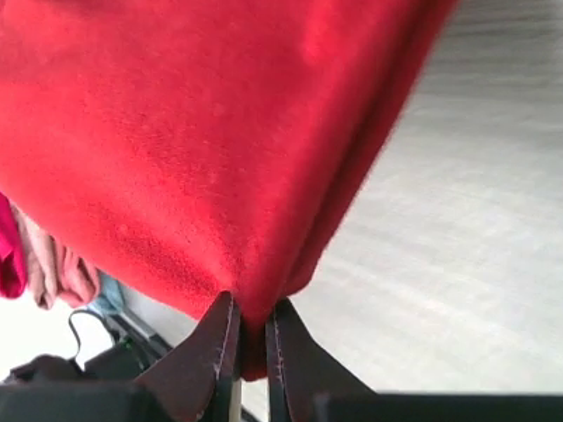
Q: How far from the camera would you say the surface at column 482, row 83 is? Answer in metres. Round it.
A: Roughly 0.18 metres.
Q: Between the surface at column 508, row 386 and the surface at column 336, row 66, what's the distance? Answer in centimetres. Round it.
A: Roughly 15 centimetres.
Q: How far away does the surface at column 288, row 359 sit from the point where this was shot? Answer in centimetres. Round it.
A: Roughly 9 centimetres.
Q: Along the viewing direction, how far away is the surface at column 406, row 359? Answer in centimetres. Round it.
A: Roughly 27 centimetres.
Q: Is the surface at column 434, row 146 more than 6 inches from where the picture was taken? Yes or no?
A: Yes.
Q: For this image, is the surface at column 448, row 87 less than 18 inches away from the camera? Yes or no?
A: Yes.
